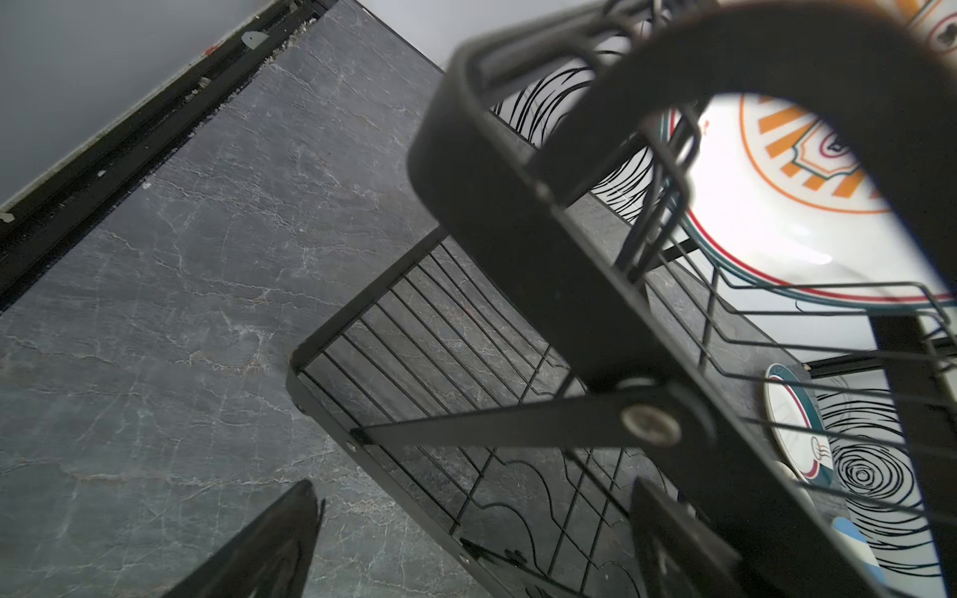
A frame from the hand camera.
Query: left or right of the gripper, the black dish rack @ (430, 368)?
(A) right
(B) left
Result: B
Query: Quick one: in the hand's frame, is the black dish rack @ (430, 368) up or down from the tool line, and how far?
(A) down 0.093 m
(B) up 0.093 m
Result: A
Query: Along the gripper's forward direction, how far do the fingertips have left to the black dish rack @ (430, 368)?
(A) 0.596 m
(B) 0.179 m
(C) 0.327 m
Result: B
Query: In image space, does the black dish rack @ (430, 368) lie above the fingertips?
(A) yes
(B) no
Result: A
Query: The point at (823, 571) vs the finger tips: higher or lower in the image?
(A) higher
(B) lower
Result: B
